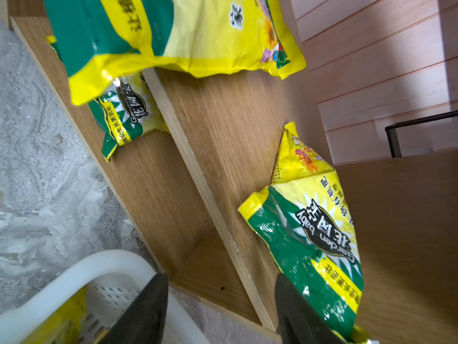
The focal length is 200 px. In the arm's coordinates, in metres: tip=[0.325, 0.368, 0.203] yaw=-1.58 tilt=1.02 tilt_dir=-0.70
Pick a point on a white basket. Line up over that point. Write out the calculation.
White basket: pixel (115, 273)
Going straight down, the gripper lands at: (145, 262)
Gap right in the picture ≈ -0.020 m
Gap up in the picture ≈ -0.006 m
Picture right, in the arm's axes = (cos(yaw), sin(yaw)) = (cos(-1.58), sin(-1.58)) = (-0.009, -1.000)
Picture up, in the arm's axes = (-sin(yaw), cos(yaw)) = (1.000, -0.009)
Move = gap right × picture right + gap up × picture up = -0.020 × (-0.009, -1.000) + (-0.006) × (1.000, -0.009) = (-0.006, 0.020) m
Goal = tip + move = (0.325, 0.368) + (-0.006, 0.020) = (0.319, 0.388) m
Length of the move = √((-0.006)² + 0.020²) = 0.021 m
Lined up already (within 0.02 m)? 0.021 ≥ 0.02, so no
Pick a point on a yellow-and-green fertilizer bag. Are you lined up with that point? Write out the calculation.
Yellow-and-green fertilizer bag: pixel (297, 214)
Going straight down, the gripper lands at: (145, 262)
Gap right in the picture ≈ 0.061 m
Gap up in the picture ≈ 0.034 m
Picture right, in the arm's axes = (cos(yaw), sin(yaw)) = (cos(-1.58), sin(-1.58)) = (-0.009, -1.000)
Picture up, in the arm's axes = (-sin(yaw), cos(yaw)) = (1.000, -0.009)
Move = gap right × picture right + gap up × picture up = 0.061 × (-0.009, -1.000) + 0.034 × (1.000, -0.009) = (0.033, -0.061) m
Goal = tip + move = (0.325, 0.368) + (0.033, -0.061) = (0.358, 0.307) m
Length of the move = √(0.033² + (-0.061)²) = 0.069 m
Lined up (within 0.02 m)? 0.069 ≥ 0.02, so no
